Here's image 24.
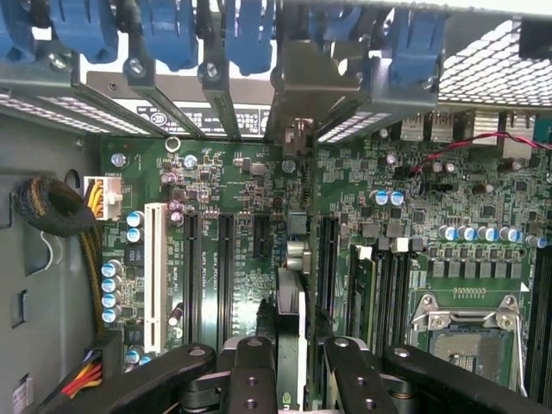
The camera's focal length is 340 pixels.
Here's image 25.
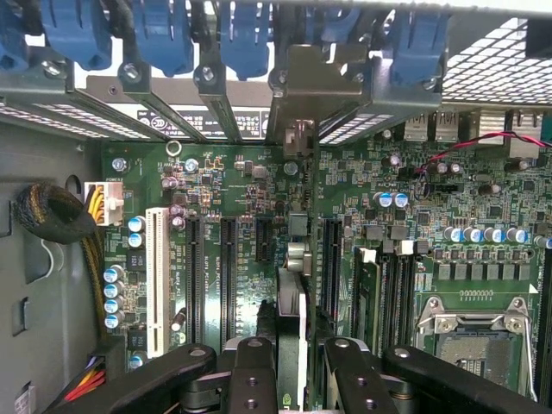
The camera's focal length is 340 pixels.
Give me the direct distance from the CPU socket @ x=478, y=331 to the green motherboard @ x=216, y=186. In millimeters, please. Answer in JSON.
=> {"value_mm": 187}
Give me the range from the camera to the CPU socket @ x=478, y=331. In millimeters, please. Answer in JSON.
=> {"value_mm": 213}
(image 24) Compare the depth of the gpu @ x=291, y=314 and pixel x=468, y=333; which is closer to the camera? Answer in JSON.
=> {"value": "gpu @ x=291, y=314"}
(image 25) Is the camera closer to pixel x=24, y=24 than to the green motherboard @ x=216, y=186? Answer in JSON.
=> {"value": true}
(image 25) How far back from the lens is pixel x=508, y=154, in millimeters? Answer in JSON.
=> {"value_mm": 179}
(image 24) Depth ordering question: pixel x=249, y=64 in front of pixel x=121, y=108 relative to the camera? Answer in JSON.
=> {"value": true}
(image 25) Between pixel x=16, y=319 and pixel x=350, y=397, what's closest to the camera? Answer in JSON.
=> {"value": "pixel x=350, y=397"}
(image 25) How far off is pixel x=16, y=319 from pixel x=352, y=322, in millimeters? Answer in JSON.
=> {"value_mm": 172}
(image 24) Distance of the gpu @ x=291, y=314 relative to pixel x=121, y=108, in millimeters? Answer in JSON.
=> {"value_mm": 103}
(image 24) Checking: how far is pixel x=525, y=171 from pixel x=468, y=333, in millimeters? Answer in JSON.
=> {"value_mm": 110}
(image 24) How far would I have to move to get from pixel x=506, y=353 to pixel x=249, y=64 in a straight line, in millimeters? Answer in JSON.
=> {"value_mm": 247}
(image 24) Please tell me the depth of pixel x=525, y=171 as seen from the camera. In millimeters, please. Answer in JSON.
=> {"value_mm": 215}
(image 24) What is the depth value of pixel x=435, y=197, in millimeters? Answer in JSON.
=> {"value_mm": 212}
